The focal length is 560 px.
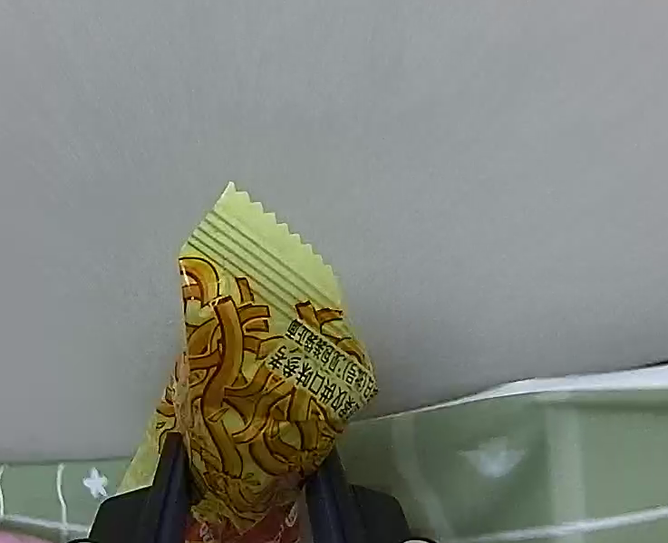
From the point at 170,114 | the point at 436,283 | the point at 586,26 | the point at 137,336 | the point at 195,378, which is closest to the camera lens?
the point at 195,378

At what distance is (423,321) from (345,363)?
0.091 meters

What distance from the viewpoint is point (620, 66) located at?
0.415ft

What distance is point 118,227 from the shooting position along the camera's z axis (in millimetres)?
176

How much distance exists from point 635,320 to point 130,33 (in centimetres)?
15.6

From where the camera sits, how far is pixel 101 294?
197mm

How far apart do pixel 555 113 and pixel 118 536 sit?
14.0cm

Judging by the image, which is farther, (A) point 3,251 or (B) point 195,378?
(A) point 3,251

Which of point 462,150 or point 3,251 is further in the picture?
point 3,251

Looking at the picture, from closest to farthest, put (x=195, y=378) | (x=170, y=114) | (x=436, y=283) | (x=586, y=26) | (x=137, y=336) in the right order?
(x=195, y=378), (x=586, y=26), (x=170, y=114), (x=436, y=283), (x=137, y=336)

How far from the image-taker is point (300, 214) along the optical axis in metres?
0.166

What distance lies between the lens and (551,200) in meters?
0.155

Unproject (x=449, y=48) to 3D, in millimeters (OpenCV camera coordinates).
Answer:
(30, -55, 130)

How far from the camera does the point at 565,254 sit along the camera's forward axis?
16.6 centimetres

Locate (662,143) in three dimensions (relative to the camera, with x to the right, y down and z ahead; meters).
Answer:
(0.095, -0.037, 0.138)

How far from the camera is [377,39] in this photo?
0.131 meters

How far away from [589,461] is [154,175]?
0.150 meters

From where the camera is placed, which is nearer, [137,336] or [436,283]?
[436,283]

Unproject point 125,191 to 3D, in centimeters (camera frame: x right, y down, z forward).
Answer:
(-6.4, -2.6, 16.6)

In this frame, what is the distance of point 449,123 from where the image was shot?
14.4cm

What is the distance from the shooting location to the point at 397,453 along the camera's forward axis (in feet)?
0.556

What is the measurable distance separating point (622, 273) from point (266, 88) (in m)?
0.124

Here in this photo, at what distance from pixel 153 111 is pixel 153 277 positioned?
0.064 metres
